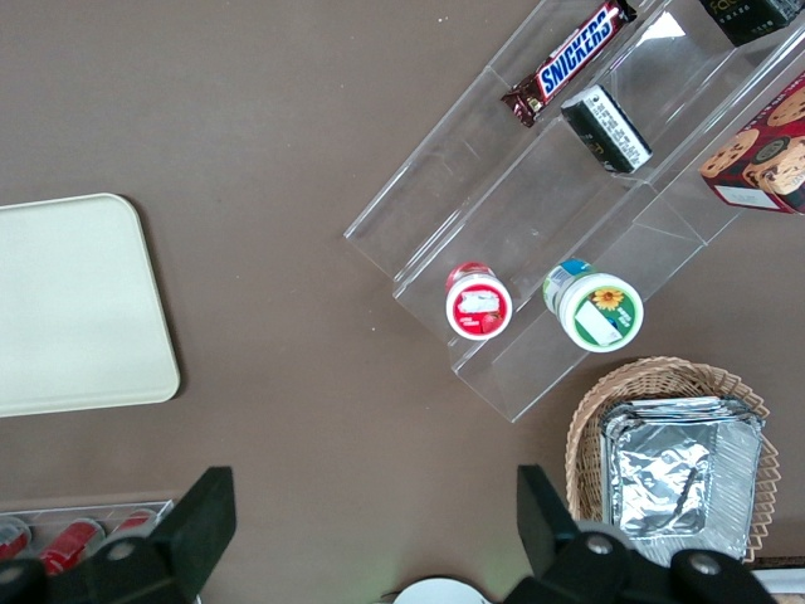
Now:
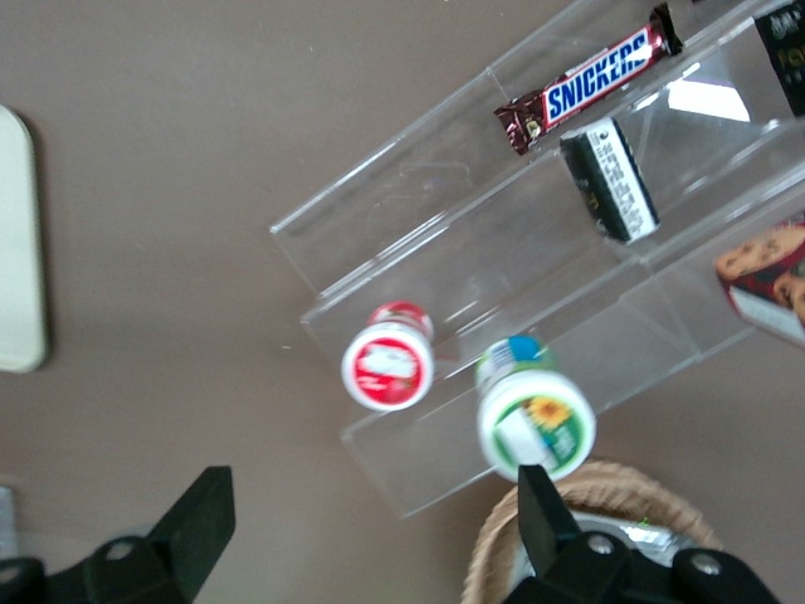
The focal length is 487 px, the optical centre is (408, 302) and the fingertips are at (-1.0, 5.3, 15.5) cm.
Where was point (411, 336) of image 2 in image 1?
[490, 279]
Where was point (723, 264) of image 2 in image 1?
[706, 170]
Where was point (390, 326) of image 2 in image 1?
[473, 276]
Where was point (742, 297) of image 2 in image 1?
[724, 190]
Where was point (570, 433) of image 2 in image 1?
[626, 309]
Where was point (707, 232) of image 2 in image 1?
[689, 149]
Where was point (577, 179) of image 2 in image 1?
[582, 135]
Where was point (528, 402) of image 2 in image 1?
[592, 294]
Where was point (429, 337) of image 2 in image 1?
[500, 281]
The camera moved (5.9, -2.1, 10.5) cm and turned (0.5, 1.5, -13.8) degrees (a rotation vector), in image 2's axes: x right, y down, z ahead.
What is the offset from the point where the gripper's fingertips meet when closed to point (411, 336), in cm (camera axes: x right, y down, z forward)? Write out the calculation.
Same point in image 1: (490, 279)
Lens distortion: small
Corrected for the turn = (490, 279) rotated by (-0.5, -1.5, 13.8) degrees = (480, 302)
Disparity in x = 480 - 411 = 69 px
Pixels from centre = 480 - 408 = 72 px
Depth = (focal length * move right - pixels from centre * move ahead) / disparity = (487 * 5.9 - 72 * 10.5) / 69 = (2873.3 - 756) / 69 = 2117.3 / 69 = 30.7 cm
Right of the camera = (x - centre x) * depth / focal length = (411 - 408) * 30.7 / 487 = 0.2 cm
Down from the camera = (y - centre y) * depth / focal length = (336 - 302) * 30.7 / 487 = 2.1 cm
Offset = (right, down, depth) - fingertips = (0.2, 2.1, 30.7) - (-1.0, 5.3, 15.5) = (1.2, -3.2, 15.2) cm
Between the fingers? no
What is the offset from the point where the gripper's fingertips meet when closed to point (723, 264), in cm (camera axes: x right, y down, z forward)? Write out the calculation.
Same point in image 1: (706, 170)
Lens distortion: small, but there's too little parallax to triangulate reliably
Depth by eye ~ 28.5 cm
Right of the camera ~ 18.7 cm
Down from the camera ~ -2.2 cm
Offset = (right, down, depth) - fingertips = (18.7, -2.2, 28.5) - (-1.0, 5.3, 15.5) = (19.7, -7.5, 13.0) cm
Between the fingers? no
